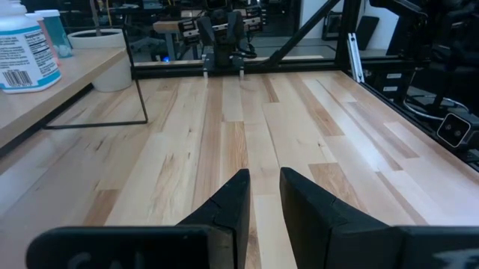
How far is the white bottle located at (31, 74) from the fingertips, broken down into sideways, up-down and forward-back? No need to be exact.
Travel 21 cm left, 3 cm up and 14 cm forward.
